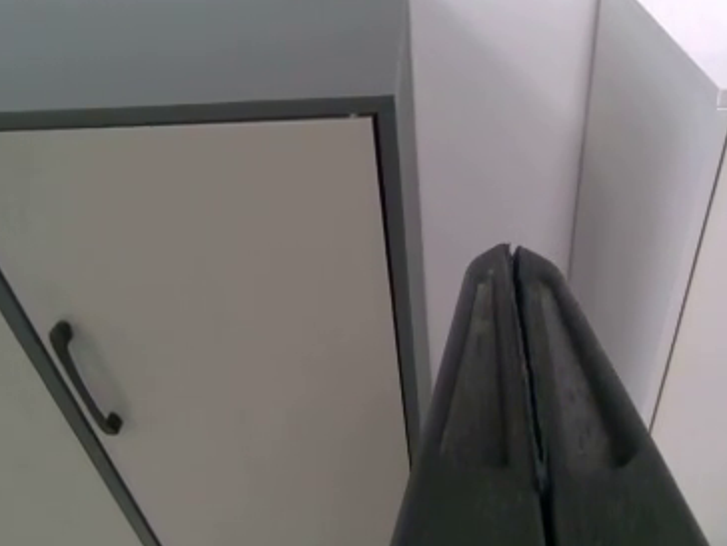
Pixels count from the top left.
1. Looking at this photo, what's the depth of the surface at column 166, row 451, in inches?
Approx. 18.3in
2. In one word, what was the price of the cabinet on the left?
Unknown
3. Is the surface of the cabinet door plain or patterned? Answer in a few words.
Plain, with no pattern
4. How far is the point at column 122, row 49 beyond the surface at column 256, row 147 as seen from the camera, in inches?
Approx. 2.4in
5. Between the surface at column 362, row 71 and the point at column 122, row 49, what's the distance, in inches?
Approx. 5.7in
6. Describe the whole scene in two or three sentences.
A closed gripper points up from the bottom of the view, in front of a pale wall. To the left is a grey-framed cabinet with a light-coloured door and a dark curved handle, and another pale panel stands at the right.
